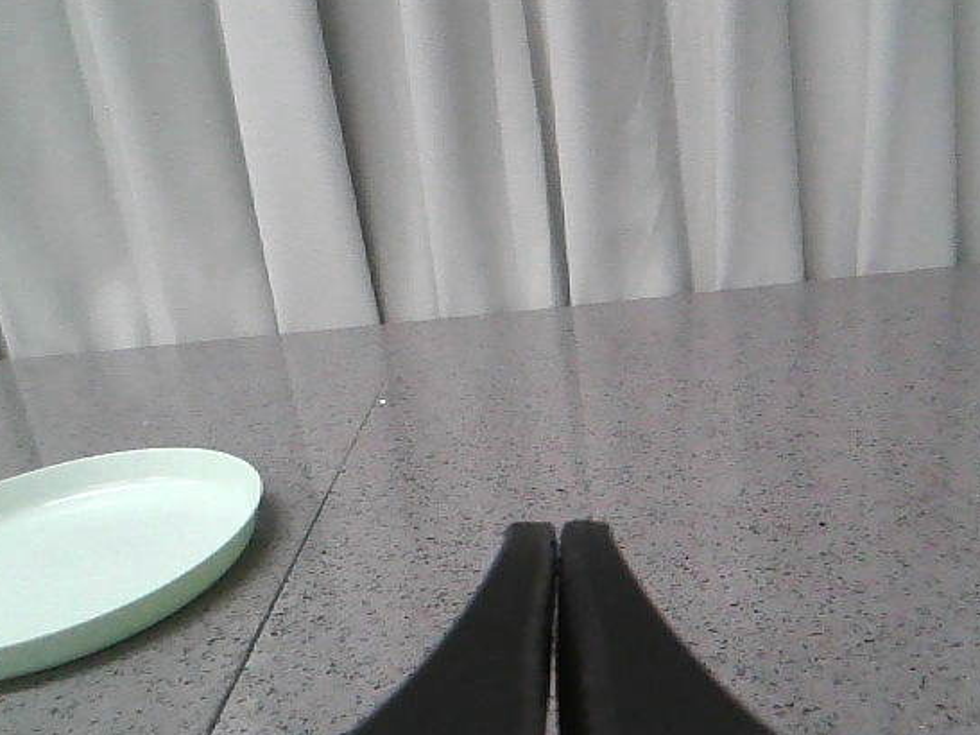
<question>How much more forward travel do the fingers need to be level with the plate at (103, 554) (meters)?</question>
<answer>0.270</answer>
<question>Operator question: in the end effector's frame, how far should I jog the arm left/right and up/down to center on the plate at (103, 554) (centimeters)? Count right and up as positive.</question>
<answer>-21.5, -17.1</answer>
